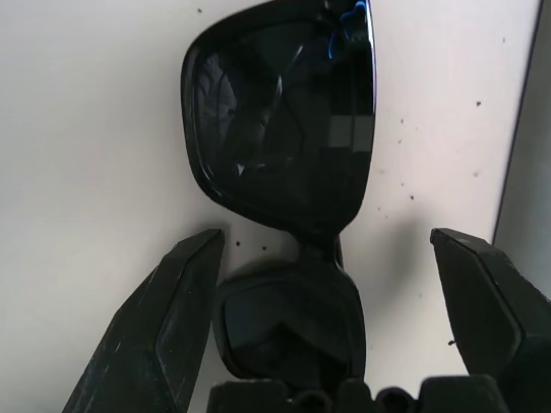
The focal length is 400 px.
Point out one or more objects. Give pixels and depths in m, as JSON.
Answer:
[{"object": "black sunglasses", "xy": [282, 98], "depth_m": 0.110}]

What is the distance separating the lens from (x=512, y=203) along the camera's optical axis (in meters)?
0.147

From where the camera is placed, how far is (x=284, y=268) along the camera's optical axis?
5.22 inches

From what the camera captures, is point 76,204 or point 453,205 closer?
point 76,204

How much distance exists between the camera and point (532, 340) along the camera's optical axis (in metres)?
0.075

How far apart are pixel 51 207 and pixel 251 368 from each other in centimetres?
8.7

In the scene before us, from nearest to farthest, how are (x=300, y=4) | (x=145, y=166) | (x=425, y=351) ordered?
1. (x=300, y=4)
2. (x=145, y=166)
3. (x=425, y=351)

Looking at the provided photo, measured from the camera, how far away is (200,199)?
0.130 metres

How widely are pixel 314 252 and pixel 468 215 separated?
0.225 feet

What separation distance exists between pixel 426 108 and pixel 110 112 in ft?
0.326

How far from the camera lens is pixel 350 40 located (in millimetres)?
103

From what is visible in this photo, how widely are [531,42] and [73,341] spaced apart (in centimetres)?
18.8

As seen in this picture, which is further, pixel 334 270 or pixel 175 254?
pixel 334 270

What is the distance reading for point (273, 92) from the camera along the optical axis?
0.109m

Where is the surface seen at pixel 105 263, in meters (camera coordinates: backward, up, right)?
(-0.132, -0.019, -0.056)

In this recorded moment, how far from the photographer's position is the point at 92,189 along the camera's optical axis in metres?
0.122

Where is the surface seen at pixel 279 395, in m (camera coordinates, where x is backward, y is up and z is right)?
(-0.062, -0.029, 0.001)

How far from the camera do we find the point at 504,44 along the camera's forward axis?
5.11 inches
